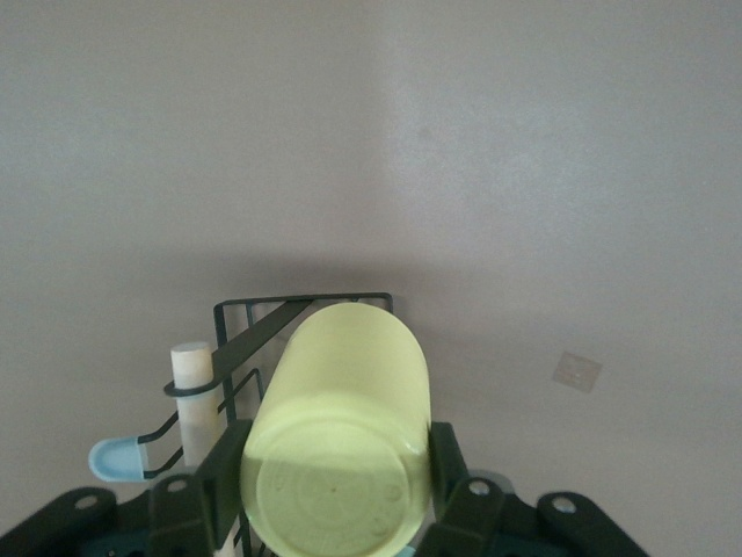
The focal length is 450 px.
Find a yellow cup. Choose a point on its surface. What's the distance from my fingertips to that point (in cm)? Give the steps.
Where the fingertips would meet: pixel (344, 443), depth ≈ 16.4 cm
Yellow cup: pixel (336, 478), depth ≈ 12.6 cm
Forward = object depth − fingertip depth = 12.6 − 16.4 = -3.8 cm
Right of the fingertips ≈ 0.0 cm
Down from the fingertips ≈ -0.4 cm
Straight-line distance = √(forward² + right² + down²) = √((-3.8)² + 0.0² + (-0.4)²) = 3.8 cm
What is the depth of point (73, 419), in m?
0.367
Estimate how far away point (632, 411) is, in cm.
32.2
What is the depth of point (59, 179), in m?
0.338
